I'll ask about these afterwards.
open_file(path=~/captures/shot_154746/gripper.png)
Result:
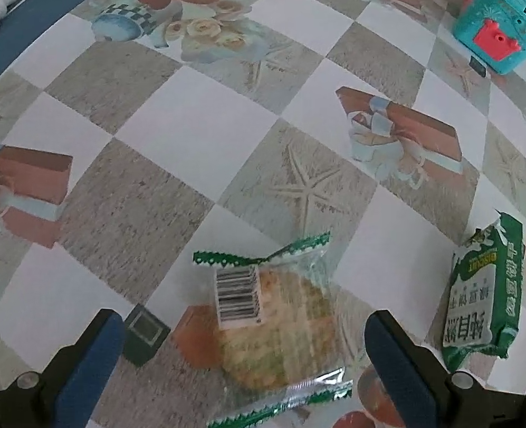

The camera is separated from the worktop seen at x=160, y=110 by sixteen centimetres.
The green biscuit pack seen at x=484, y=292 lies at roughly thirteen centimetres from the camera.
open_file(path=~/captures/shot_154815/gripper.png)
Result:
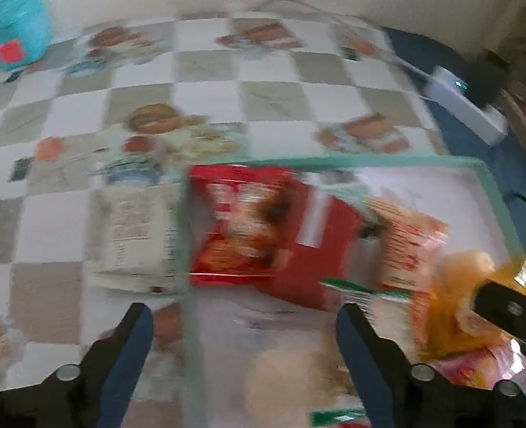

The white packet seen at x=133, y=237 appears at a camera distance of twenty centimetres.
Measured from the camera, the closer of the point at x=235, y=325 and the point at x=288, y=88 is the point at x=235, y=325.
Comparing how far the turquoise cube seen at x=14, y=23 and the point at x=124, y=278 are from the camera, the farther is the turquoise cube seen at x=14, y=23.
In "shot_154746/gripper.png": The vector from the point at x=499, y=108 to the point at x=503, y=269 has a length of eighteen centimetres.
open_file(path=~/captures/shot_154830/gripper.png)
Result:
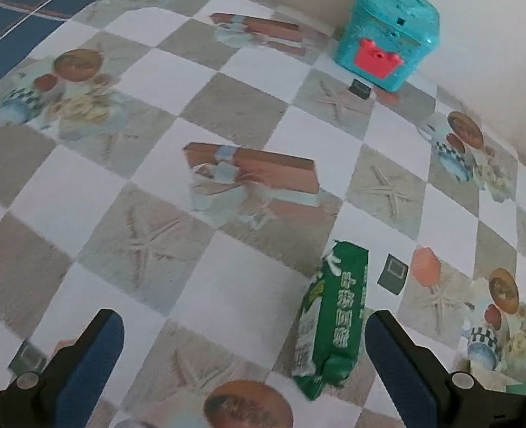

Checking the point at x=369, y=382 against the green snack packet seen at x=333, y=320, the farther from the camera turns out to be the point at x=369, y=382.
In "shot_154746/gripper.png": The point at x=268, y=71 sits eighteen centimetres from the camera.
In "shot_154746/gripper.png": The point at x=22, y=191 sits fourteen centimetres from the camera.
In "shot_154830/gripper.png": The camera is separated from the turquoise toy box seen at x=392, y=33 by twenty-three centimetres.
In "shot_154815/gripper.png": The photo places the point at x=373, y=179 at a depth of twenty-seven centimetres.
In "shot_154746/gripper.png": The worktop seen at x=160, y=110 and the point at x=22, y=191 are nine centimetres apart.
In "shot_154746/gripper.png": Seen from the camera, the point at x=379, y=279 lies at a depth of sixteen centimetres.
